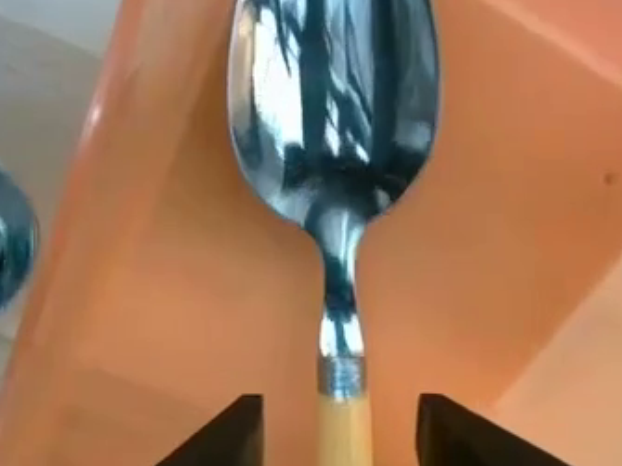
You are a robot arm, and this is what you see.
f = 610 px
Q: Would you say the orange-handled spoon located at column 335, row 271 is less than 1 centimetre from the gripper's fingertips? Write 1 for yes and 0 for no.
A: 0
